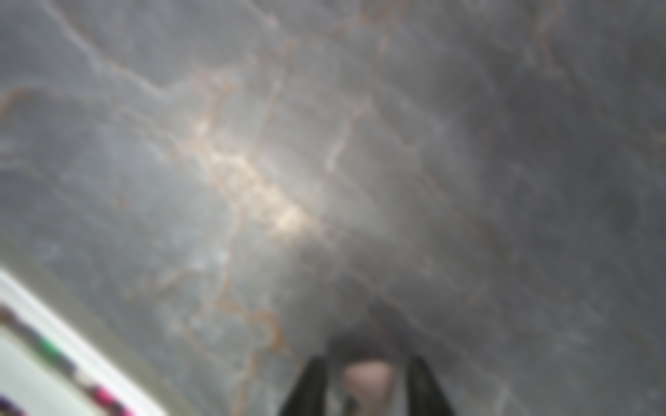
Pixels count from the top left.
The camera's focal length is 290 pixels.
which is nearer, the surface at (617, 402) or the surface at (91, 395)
the surface at (617, 402)
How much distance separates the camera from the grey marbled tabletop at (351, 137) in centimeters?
roughly 8.6 centimetres
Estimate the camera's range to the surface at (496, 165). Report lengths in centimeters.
roughly 8.3 centimetres
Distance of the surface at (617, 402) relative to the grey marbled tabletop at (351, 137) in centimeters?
roughly 12.9 centimetres
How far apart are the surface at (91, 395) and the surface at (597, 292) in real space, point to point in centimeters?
roughly 18.6 centimetres
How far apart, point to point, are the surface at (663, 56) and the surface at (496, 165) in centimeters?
roughly 5.3 centimetres
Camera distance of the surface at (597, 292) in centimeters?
roughly 8.7 centimetres
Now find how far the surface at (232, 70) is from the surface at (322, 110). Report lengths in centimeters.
roughly 2.7 centimetres
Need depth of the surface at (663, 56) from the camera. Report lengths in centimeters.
roughly 7.2 centimetres
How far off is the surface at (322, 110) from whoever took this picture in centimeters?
roughly 8.6 centimetres
